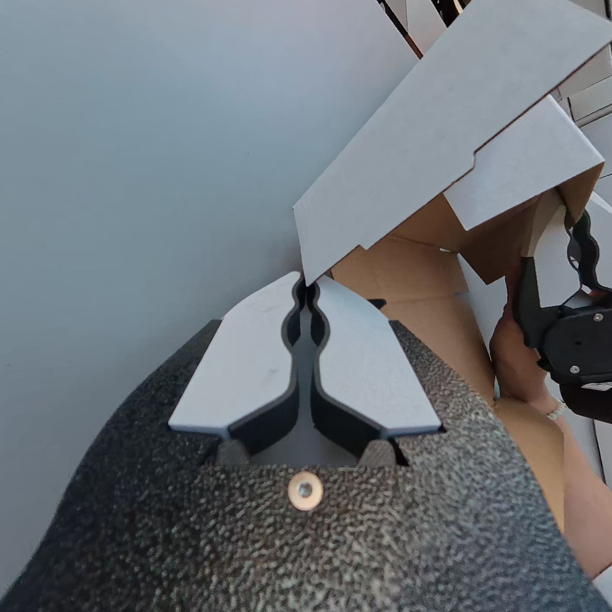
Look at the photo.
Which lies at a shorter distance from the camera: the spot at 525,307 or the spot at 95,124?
the spot at 95,124

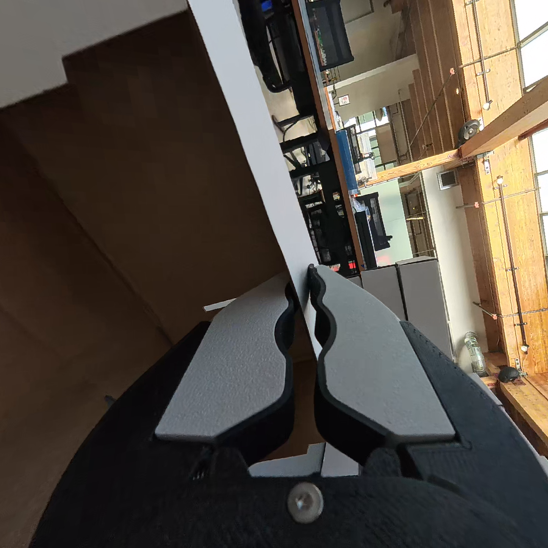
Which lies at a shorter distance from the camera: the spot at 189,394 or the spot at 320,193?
the spot at 189,394

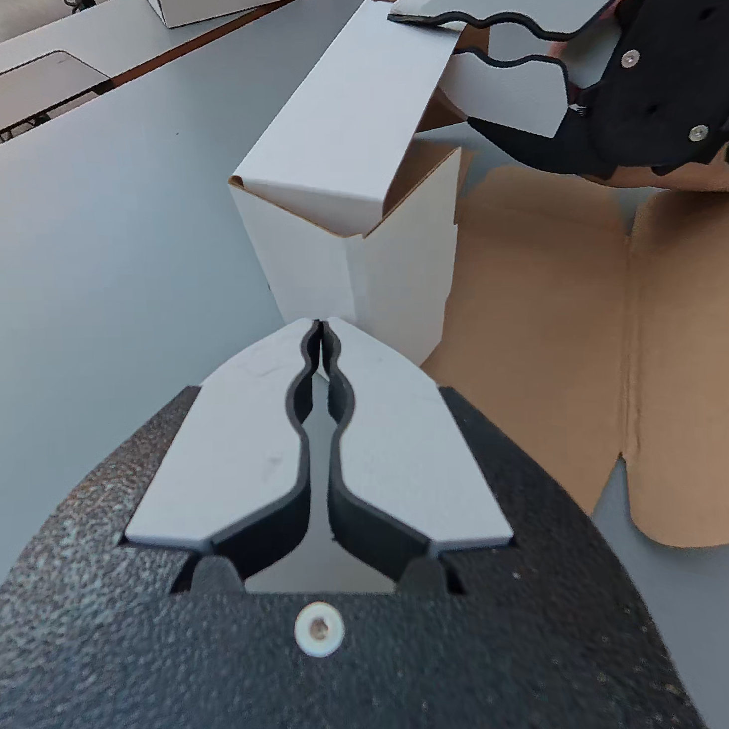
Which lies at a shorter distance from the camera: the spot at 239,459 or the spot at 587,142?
the spot at 239,459

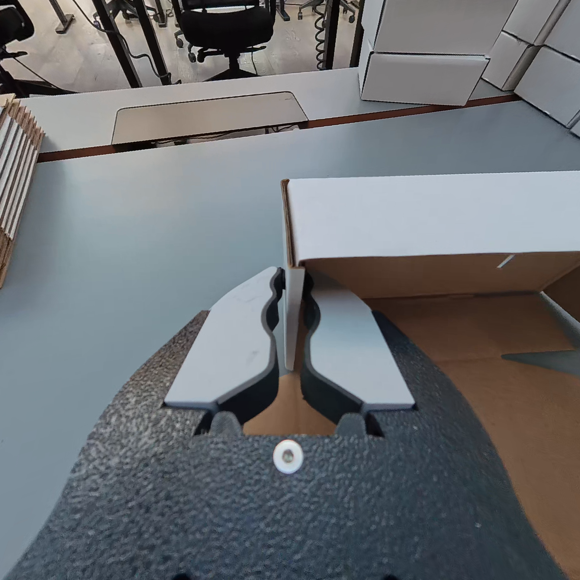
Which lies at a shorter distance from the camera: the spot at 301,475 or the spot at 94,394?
the spot at 301,475

